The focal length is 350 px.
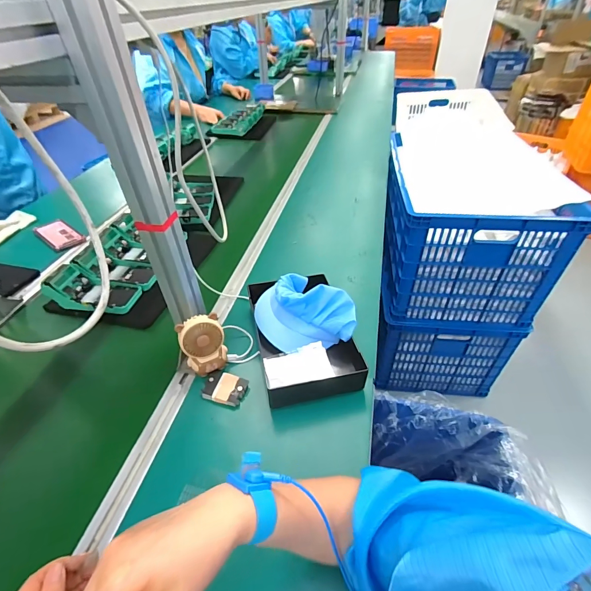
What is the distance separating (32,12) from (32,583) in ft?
1.793

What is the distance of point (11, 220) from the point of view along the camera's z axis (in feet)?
3.592

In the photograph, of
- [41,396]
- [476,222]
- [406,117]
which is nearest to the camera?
[41,396]

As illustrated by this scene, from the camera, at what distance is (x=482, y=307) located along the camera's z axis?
1.198 metres

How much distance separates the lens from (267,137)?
232.6 centimetres

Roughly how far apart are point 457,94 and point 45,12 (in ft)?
7.931

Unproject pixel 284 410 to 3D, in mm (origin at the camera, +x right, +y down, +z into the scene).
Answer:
(-17, 191, 558)

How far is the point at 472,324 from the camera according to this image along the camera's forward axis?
1.252m

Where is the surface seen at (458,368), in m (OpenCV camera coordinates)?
(0.685, 0.308, 1.404)

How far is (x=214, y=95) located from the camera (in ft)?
7.901

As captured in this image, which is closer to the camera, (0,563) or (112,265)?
(0,563)

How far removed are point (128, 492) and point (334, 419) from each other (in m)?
0.313

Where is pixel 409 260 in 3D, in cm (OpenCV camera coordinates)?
(37.0, -10.8, 110.8)

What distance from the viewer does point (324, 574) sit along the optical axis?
375 millimetres

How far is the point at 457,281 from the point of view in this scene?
44.66 inches

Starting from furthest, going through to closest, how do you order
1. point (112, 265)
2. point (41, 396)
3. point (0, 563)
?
point (112, 265)
point (41, 396)
point (0, 563)

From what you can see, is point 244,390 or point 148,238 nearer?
point 148,238

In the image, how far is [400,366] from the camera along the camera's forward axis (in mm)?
1428

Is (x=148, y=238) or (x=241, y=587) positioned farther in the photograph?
(x=148, y=238)

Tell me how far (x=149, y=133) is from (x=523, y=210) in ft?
4.006

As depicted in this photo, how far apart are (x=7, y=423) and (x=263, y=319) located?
0.440 m

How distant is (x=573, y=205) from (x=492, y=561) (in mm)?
1212

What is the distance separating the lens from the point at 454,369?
141.1cm
